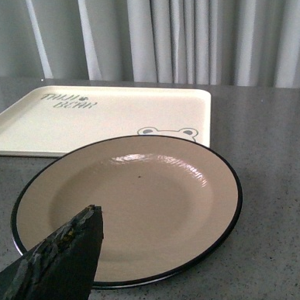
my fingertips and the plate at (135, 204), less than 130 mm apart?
No.
